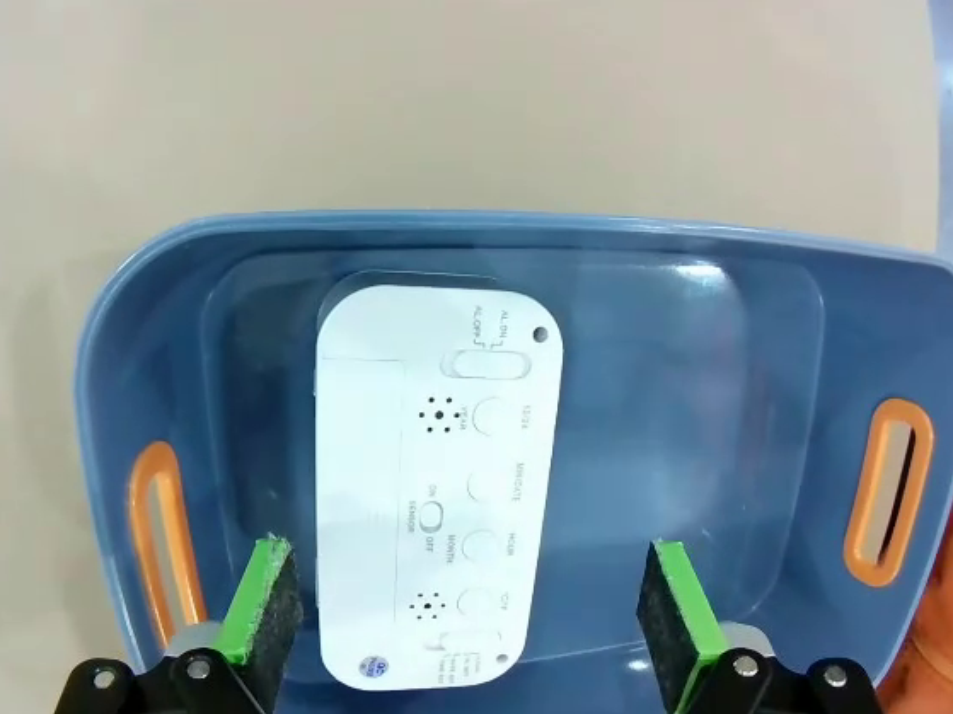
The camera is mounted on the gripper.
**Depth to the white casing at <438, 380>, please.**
roughly 167 millimetres

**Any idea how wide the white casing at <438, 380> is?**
roughly 67 millimetres

